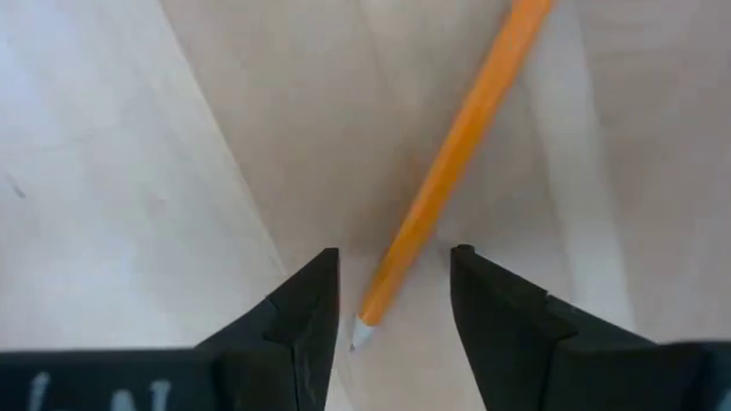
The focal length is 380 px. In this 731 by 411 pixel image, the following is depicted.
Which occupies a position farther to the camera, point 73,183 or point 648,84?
point 73,183

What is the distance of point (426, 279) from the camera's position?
0.383ft

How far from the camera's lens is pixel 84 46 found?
0.105 meters

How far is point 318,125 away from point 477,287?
59 millimetres

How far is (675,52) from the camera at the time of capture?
0.089 metres

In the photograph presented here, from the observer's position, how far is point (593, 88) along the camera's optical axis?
3.69 inches

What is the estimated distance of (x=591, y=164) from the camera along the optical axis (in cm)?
10.0

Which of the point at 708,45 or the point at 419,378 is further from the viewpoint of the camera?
the point at 419,378

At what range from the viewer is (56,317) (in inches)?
5.48

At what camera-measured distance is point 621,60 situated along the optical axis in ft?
0.298

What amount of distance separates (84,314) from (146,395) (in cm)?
13.4

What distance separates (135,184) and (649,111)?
0.479 ft

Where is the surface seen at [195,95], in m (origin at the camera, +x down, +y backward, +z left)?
(-0.031, -0.106, 0.048)

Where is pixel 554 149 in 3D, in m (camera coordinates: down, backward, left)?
(-0.015, -0.100, -0.050)

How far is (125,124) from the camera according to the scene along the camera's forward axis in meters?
0.111

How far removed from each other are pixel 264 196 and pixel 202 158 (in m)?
0.021

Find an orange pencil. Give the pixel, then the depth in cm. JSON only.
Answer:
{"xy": [457, 170], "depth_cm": 10.4}
